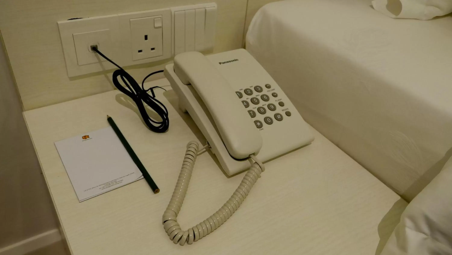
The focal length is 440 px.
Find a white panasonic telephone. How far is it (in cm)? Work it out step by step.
Position in the image: (230, 126)
Edges: (207, 233), (245, 50)
Size in pixels = sqrt((245 - 207)^2 + (233 - 50)^2) = 187 px
Physical size: about 25.6 cm
Distance from the camera = focal length * physical size / size in pixels = 440 * 25.6 / 187 = 60.2 cm
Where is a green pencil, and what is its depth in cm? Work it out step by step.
Position in the image: (134, 155)
Edges: (106, 116), (157, 192)
Size in pixels = sqrt((157 - 106)^2 + (192 - 116)^2) = 92 px
Physical size: about 12.3 cm
Distance from the camera = focal length * physical size / size in pixels = 440 * 12.3 / 92 = 58.8 cm
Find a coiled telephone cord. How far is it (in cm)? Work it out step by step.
Position in the image: (216, 216)
Edges: (166, 231), (256, 159)
Size in pixels = sqrt((256 - 166)^2 + (231 - 159)^2) = 115 px
Physical size: about 14.2 cm
Distance from the camera = focal length * physical size / size in pixels = 440 * 14.2 / 115 = 54.3 cm
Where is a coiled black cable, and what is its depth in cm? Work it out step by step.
Position in the image: (141, 96)
Edges: (95, 46), (167, 129)
Size in pixels = sqrt((167 - 95)^2 + (129 - 46)^2) = 110 px
Physical size: about 16.2 cm
Distance from the camera = focal length * physical size / size in pixels = 440 * 16.2 / 110 = 64.8 cm
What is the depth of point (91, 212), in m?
0.53
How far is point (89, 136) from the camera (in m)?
0.62
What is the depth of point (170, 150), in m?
0.62
